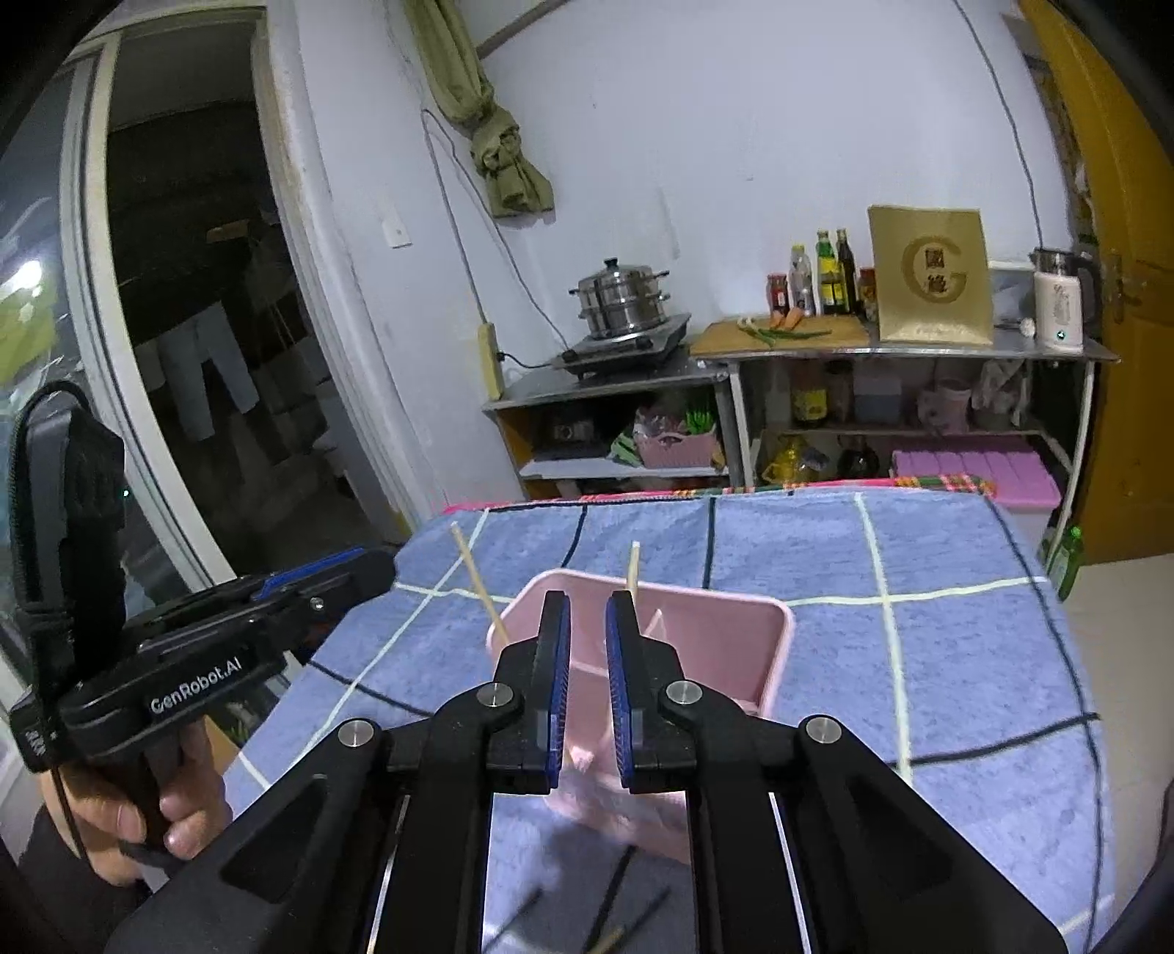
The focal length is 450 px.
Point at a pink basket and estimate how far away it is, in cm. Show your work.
Position in the image: (666, 448)
Endpoints: (639, 454), (717, 446)
Apparent span = √((717 - 639)² + (454 - 446)²) = 78 px
True span ≈ 21.7 cm
Distance from the camera = focal length × true span / apparent span = 450 × 21.7 / 78 = 125.2 cm
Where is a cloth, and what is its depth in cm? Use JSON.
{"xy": [931, 634], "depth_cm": 26.5}
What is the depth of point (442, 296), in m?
1.182
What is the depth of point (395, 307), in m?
1.062
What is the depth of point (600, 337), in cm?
124.9
